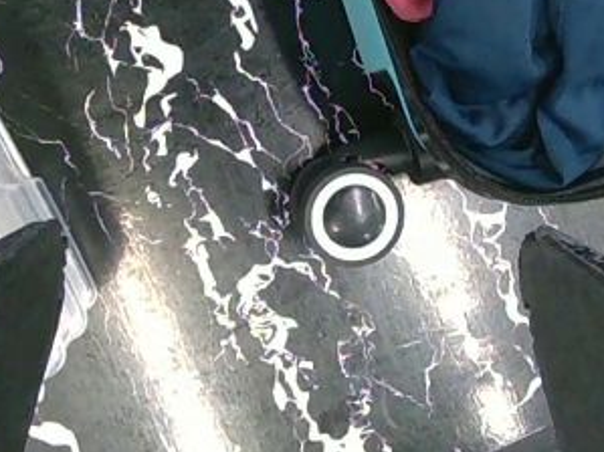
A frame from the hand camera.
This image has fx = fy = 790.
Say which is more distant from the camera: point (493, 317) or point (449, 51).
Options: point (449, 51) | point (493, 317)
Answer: point (493, 317)
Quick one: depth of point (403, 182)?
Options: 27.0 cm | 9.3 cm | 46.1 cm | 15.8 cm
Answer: 46.1 cm
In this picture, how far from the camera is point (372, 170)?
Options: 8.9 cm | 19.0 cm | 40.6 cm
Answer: 40.6 cm
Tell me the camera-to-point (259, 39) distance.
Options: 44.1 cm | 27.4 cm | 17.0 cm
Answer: 44.1 cm
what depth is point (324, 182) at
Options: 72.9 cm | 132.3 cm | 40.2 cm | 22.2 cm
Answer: 40.2 cm
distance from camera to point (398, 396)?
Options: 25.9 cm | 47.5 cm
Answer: 47.5 cm
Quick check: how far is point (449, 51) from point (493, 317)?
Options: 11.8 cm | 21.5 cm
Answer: 21.5 cm
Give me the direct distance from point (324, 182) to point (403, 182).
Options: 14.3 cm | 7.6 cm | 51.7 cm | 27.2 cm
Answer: 7.6 cm
